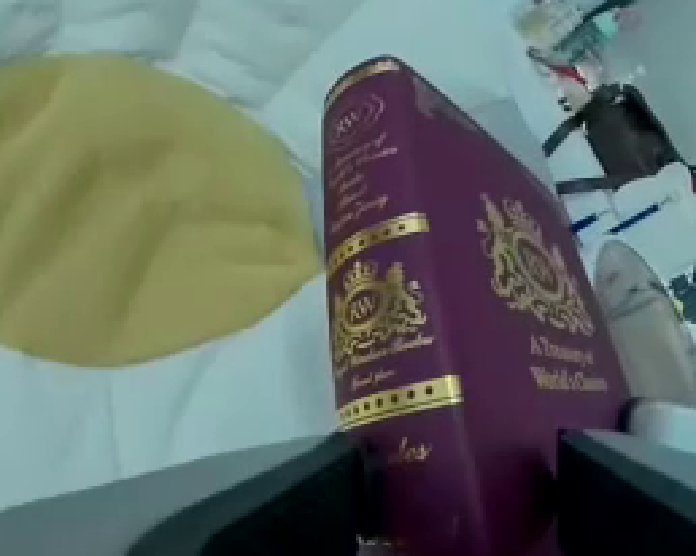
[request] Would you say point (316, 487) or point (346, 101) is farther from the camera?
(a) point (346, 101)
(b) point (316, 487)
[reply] (a) point (346, 101)
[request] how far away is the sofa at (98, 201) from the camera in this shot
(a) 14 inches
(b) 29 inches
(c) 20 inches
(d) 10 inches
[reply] (a) 14 inches
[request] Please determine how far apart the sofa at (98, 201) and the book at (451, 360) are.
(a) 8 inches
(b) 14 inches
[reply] (b) 14 inches
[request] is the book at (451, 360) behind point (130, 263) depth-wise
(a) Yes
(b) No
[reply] (b) No
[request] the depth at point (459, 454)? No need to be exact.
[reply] 3 inches
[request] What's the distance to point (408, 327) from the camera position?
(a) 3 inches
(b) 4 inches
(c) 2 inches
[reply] (b) 4 inches
